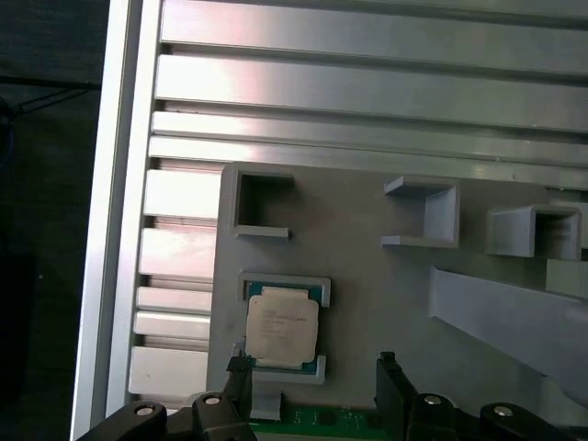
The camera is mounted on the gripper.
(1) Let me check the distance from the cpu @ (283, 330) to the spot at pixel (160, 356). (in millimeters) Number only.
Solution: 90
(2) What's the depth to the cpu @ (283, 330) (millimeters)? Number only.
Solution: 222
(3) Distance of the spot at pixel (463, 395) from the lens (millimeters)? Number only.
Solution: 237
